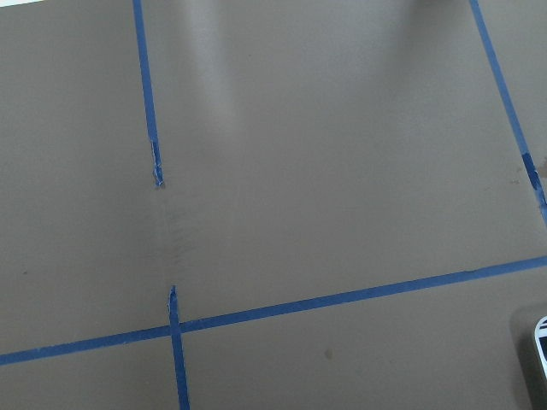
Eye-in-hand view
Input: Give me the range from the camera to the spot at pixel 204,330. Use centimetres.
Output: 39.4 centimetres
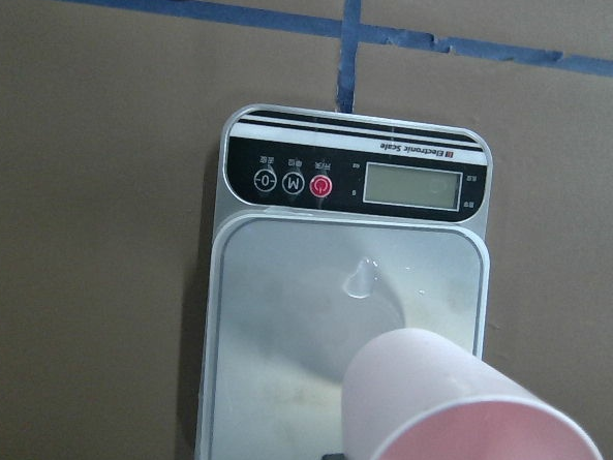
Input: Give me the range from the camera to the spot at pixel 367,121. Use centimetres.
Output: 25.2 centimetres
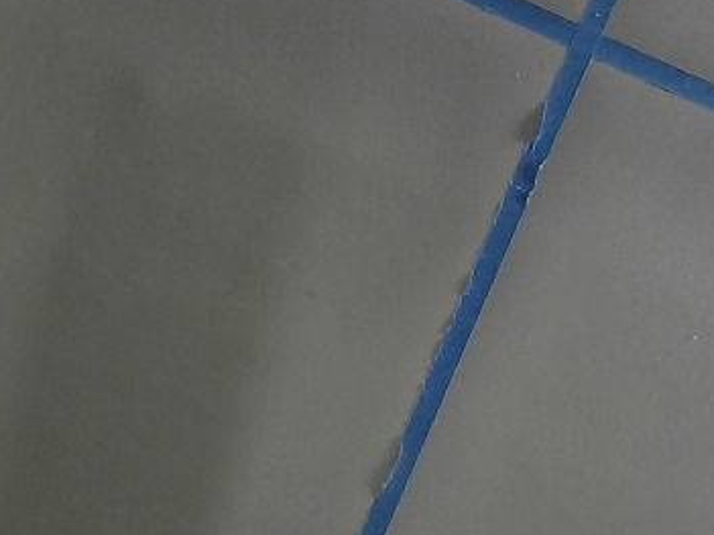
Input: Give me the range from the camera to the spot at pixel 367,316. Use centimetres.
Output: 38.8 centimetres
